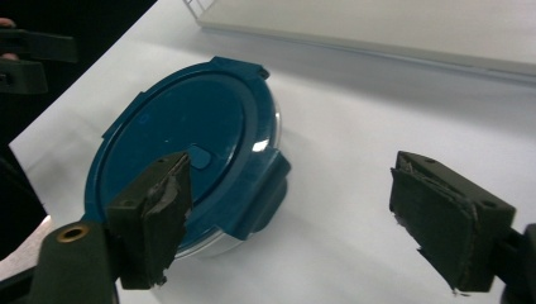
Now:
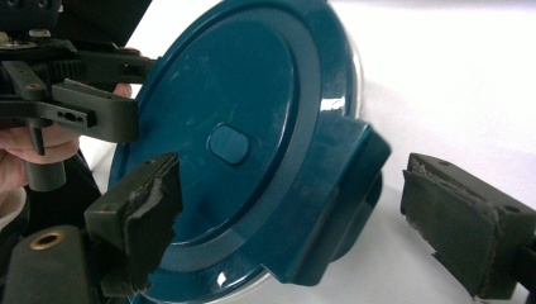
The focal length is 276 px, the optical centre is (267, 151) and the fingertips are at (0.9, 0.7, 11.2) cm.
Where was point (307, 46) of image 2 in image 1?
[250, 104]
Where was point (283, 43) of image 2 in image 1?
[236, 100]
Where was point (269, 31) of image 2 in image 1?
[229, 90]
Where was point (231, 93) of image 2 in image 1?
[199, 124]
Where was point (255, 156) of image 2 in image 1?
[215, 165]
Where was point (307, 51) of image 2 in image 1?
[249, 107]
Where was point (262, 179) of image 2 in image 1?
[216, 178]
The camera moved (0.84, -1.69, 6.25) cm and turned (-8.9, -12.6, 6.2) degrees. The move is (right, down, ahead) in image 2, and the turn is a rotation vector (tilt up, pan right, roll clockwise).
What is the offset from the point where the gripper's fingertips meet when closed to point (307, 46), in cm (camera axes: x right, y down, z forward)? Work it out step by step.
In image 1: (250, 104)
Lens distortion: small, but the shift is too small to rely on once the turn is undone
Depth by eye: about 10.1 cm
Right of the camera = (x - centre x) * depth / focal length = (307 - 267) * 10.1 / 276 = 1.5 cm
Down from the camera = (y - centre y) * depth / focal length = (46 - 151) * 10.1 / 276 = -3.8 cm
Offset = (right, down, depth) - fingertips = (1.5, -3.8, 10.1) - (0.9, 0.7, 11.2) = (0.6, -4.5, -1.1) cm
Would the fingertips close on that exact spot? no
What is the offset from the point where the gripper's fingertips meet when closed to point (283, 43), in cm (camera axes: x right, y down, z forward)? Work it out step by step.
In image 1: (236, 100)
Lens distortion: small
Without the rotation = (236, 100) rotated by (8.9, 12.6, -6.2) degrees = (289, 55)
Parallax in y = 55 - 43 = 12 px
Pixels from centre = 55 - 151 = -96 px
Depth = (focal length * move down - pixels from centre * move ahead) / parallax = (276 * (-1.69) - (-96) * 6.25) / 12 = (-466.44 - (-600)) / 12 = 133.56 / 12 = 11.1 cm
Right of the camera = (x - centre x) * depth / focal length = (283 - 267) * 11.1 / 276 = 0.6 cm
Down from the camera = (y - centre y) * depth / focal length = (43 - 151) * 11.1 / 276 = -4.3 cm
Offset = (right, down, depth) - fingertips = (0.6, -4.3, 11.1) - (0.9, 0.7, 11.2) = (-0.3, -5.0, -0.1) cm
Would the fingertips close on that exact spot? no
